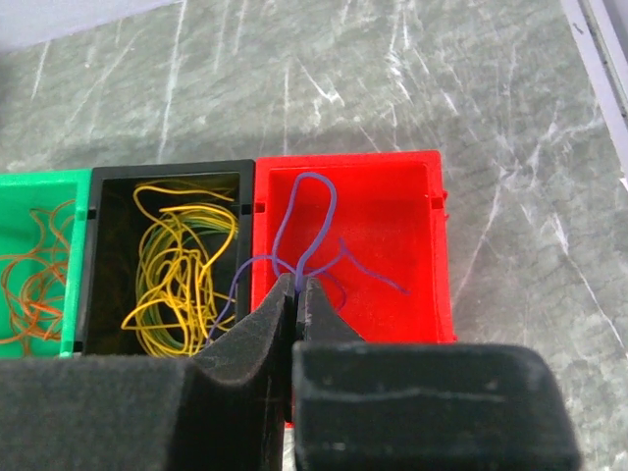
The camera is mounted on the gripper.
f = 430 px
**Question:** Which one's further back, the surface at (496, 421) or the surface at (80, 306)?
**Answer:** The surface at (80, 306)

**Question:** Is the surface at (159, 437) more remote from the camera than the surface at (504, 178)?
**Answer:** No

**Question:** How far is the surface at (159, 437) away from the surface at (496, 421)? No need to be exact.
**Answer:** 1 inch

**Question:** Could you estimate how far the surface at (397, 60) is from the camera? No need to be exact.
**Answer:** 14 inches

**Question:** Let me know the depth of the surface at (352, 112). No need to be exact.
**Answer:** 14 inches

